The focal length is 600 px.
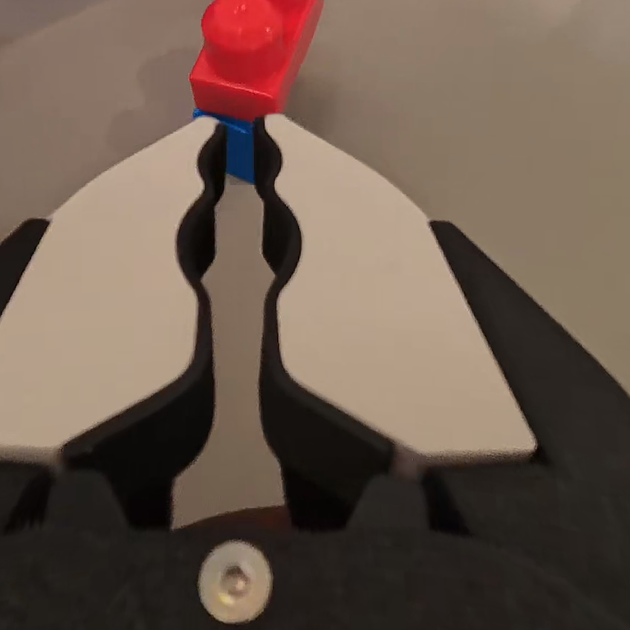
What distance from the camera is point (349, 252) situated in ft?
0.297

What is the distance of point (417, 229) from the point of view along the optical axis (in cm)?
9.6

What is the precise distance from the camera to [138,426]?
6.9 centimetres

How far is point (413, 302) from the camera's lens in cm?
8.5

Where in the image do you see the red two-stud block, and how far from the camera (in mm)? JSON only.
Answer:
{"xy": [255, 48], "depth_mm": 173}

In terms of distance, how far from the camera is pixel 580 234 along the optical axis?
0.280 meters

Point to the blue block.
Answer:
(238,152)

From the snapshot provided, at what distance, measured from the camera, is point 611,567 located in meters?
0.065

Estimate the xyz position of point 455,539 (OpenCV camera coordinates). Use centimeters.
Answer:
(1.1, 1.8, 6.0)

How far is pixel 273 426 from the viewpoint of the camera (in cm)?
8.0

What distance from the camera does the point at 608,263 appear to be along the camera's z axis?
0.279 m
